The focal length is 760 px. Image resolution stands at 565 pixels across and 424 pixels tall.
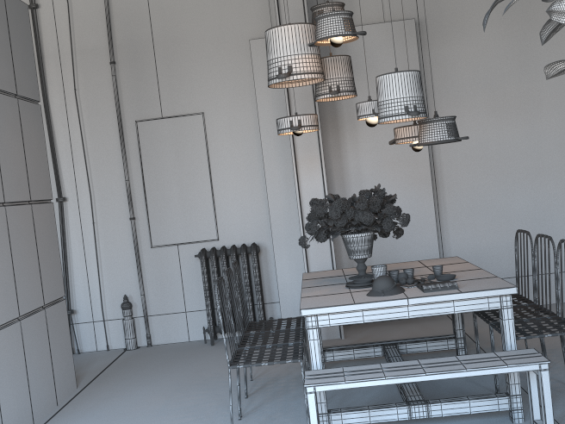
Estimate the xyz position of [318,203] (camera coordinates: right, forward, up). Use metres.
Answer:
(0.26, 5.52, 0.06)

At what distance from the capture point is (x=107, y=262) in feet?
26.2

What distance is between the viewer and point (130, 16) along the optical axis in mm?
7886

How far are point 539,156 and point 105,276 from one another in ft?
15.2

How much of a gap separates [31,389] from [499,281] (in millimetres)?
3340

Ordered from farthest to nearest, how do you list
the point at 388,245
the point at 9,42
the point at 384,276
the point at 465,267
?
the point at 388,245
the point at 9,42
the point at 465,267
the point at 384,276

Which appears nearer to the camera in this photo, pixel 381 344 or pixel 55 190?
pixel 381 344

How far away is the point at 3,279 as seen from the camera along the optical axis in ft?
17.0

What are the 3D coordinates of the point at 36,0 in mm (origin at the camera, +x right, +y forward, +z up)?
(-2556, 7915, 2196)

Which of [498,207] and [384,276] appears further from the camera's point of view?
[498,207]

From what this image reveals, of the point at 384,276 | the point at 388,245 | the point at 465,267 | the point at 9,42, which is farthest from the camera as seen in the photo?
the point at 388,245

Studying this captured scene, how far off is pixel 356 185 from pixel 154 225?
2.13 m

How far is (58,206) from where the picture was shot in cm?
799

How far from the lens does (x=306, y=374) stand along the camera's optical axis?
4.14 meters

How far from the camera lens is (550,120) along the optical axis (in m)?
7.77

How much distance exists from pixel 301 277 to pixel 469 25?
10.0 ft

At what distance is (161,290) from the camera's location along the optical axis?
798cm

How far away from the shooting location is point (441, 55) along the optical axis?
7.78 m

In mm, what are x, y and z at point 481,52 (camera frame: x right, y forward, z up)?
(2006, 7766, 1608)

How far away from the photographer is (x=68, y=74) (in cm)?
793

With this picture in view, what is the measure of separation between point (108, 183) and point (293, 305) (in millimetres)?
2313

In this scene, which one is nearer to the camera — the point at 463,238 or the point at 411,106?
the point at 411,106

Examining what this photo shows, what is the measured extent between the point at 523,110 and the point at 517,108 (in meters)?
0.07
